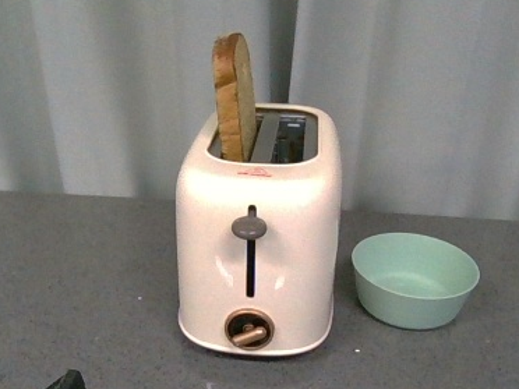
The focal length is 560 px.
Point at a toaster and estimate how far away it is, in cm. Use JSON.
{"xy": [257, 220], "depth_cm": 38.2}
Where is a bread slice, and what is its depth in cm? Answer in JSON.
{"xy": [232, 73], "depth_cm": 42.6}
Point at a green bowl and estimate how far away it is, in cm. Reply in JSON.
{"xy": [415, 279], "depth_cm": 58.5}
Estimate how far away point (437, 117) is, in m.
0.667
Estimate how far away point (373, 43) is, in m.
0.627
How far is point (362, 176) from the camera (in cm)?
72.6
